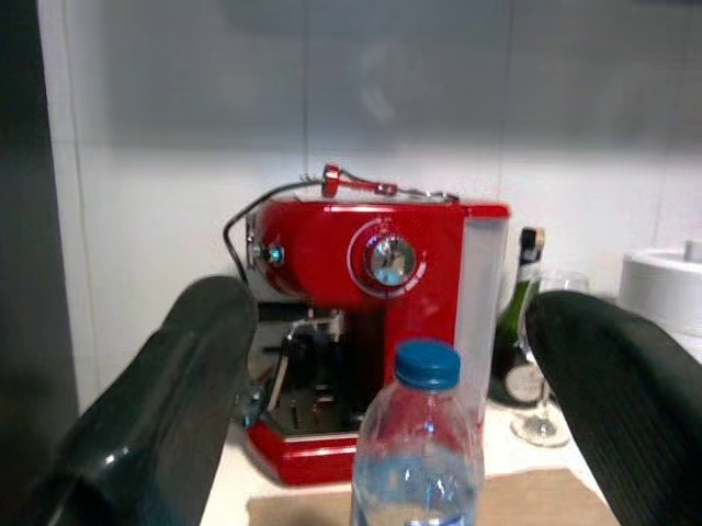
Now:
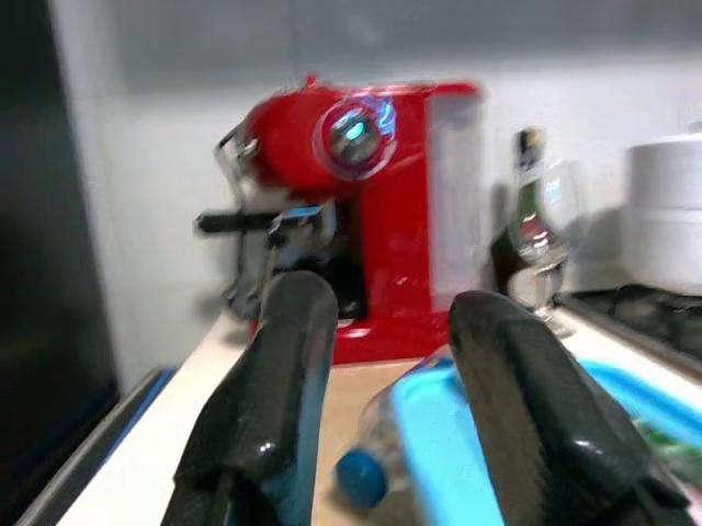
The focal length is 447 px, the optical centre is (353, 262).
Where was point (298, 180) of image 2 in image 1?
[327, 296]
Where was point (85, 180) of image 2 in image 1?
[59, 243]
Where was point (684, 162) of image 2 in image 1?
[682, 290]
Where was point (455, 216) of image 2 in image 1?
[477, 333]
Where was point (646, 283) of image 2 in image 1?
hidden
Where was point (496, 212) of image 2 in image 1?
hidden
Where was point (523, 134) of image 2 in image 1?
[528, 231]
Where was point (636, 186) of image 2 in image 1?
[634, 296]
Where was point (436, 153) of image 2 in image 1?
[465, 273]
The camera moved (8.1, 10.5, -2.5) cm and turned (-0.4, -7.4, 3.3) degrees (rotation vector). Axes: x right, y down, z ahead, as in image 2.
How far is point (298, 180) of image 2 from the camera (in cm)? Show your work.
Match in image 1: (327, 296)
Lens distortion: small
With the camera's turn undone = (327, 296) rotated by (0.4, 7.4, -3.3) degrees = (387, 293)
Shift in y = 293 - 180 = 113 px
Pixels from centre = 293 - 262 = 31 px
Depth = (focal length * move down - pixels from centre * move ahead) / shift = (447 * 10.5 - 31 * (-2.5)) / 113 = (4693.5 - (-77.5)) / 113 = 4771 / 113 = 42.2 cm
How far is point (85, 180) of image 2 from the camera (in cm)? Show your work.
Match in image 1: (59, 243)
Lens distortion: small
With the camera's turn undone = (59, 243) rotated by (0.4, 7.4, -3.3) degrees = (135, 256)
Shift in y = 256 - 180 = 76 px
Pixels from centre = 256 - 262 = -6 px
Depth = (focal length * move down - pixels from centre * move ahead) / shift = (447 * 10.5 - (-6) * (-2.5)) / 76 = (4693.5 - 15) / 76 = 4678.5 / 76 = 61.6 cm
